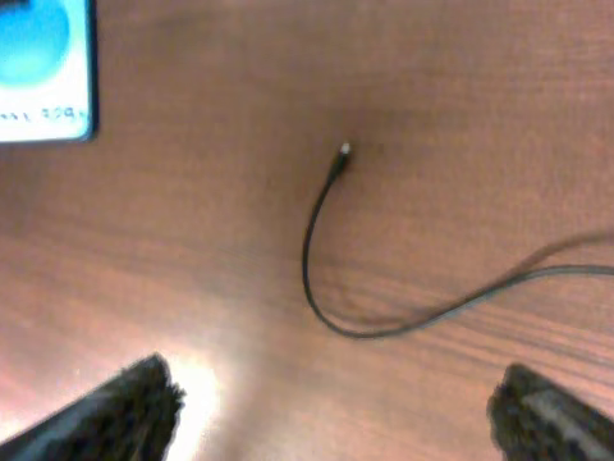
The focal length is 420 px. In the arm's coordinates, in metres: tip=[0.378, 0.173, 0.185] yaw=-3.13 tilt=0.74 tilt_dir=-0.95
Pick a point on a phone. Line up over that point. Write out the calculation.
Phone: at (23, 97)
Spot straight below the gripper: (479, 326)
Error right in the image ≈ -0.189 m
Error up in the image ≈ 0.117 m
Image right, in the arm's axes = (cos(yaw), sin(yaw)) = (cos(-3.13), sin(-3.13)) = (-1.000, -0.012)
Image up, in the arm's axes = (-sin(yaw), cos(yaw)) = (0.012, -1.000)
Move = error right · image right + error up · image up = -0.189 · (-1.000, -0.012) + 0.117 · (0.012, -1.000) = (0.190, -0.115) m
Target = tip + move = (0.378, 0.173) + (0.190, -0.115) = (0.568, 0.058) m
Length of the move = √(0.190² + (-0.115)²) = 0.222 m
Lined up to begin with (within 0.02 m)? 0.222 ≥ 0.02, so no
